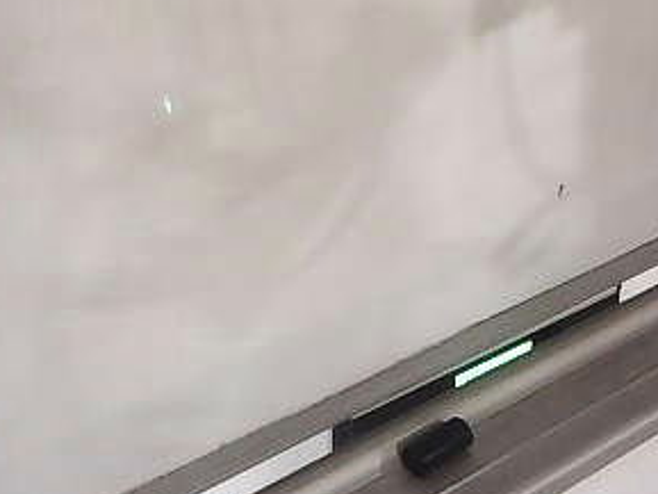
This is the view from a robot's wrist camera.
what is distance of the surface at (x=533, y=33) to the camera
Use mm. Leave out the unit. 418
Taking 230 millimeters as the threshold, is the surface at (x=196, y=379) beyond it from the camera? Write 1 for yes and 0 for no. 1
how far away is the surface at (x=372, y=390) from the camera in this shot
Use mm. Leave out the unit. 473
